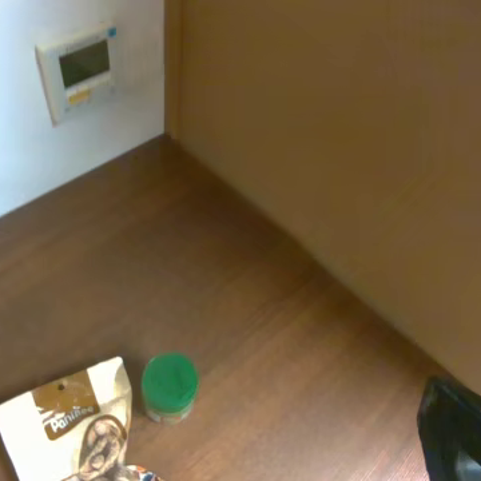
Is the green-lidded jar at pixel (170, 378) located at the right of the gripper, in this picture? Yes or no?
no
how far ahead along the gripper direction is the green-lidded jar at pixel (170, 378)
32.4 cm
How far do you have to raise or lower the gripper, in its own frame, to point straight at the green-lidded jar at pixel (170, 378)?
29.0 cm down
